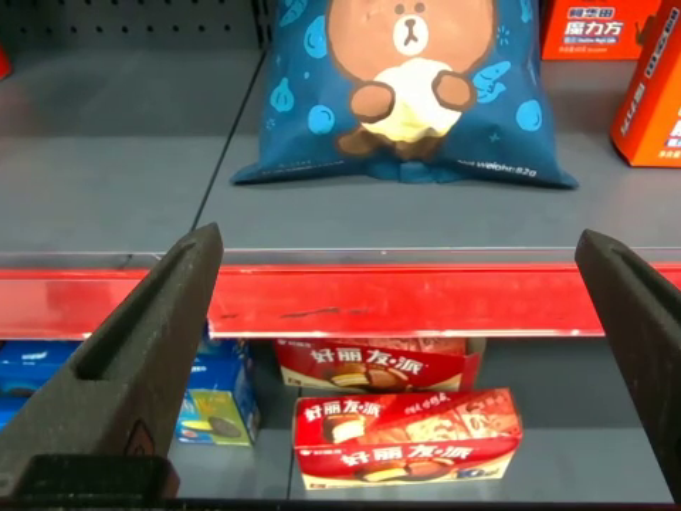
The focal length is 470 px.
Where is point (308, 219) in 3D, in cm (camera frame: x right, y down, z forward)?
(-1.8, -2.1, 26.5)

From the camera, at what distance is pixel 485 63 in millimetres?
227

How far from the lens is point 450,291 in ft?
0.795

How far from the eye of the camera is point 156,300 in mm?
95

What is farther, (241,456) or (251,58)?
(241,456)

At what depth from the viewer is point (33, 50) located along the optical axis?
0.474 metres

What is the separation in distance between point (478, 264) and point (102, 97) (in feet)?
1.113

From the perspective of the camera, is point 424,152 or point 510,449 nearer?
point 424,152

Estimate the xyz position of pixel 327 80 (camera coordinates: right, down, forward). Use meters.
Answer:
(-0.007, -0.090, 0.238)

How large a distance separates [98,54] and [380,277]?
0.393 m

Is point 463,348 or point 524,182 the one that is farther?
point 463,348

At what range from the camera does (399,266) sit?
0.241 meters

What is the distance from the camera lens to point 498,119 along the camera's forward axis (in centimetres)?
23.5

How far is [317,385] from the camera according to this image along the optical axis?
62.9 centimetres

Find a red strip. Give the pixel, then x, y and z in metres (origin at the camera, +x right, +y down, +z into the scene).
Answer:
(386, 301), at (0.025, 0.025, 0.248)

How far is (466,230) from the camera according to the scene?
249mm

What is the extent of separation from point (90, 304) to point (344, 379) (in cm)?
40.1

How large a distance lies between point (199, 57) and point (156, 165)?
18.2 centimetres
